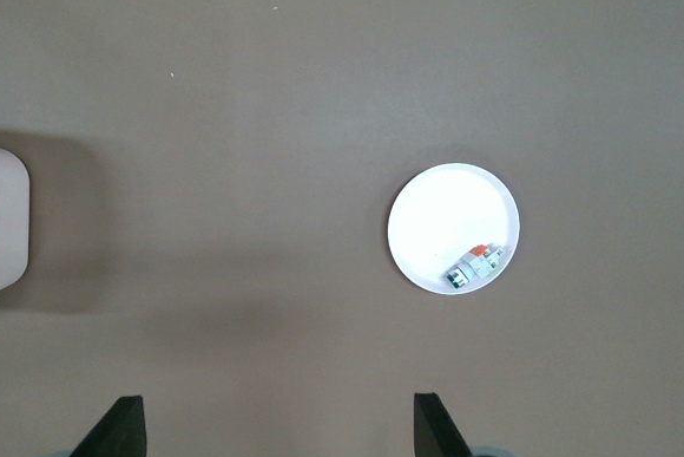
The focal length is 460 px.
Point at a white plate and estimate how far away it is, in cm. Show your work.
Position in the image: (454, 208)
Edges: (406, 276), (501, 181)
Size in the image = sqrt((501 - 406)**2 + (276 - 181)**2) = 134 px
Physical size ~ 18.5 cm
Distance = focal length * physical size / size in the image = 460 * 18.5 / 134 = 63.5 cm
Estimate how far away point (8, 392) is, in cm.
68.9
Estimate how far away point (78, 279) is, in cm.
66.7
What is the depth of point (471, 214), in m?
0.645
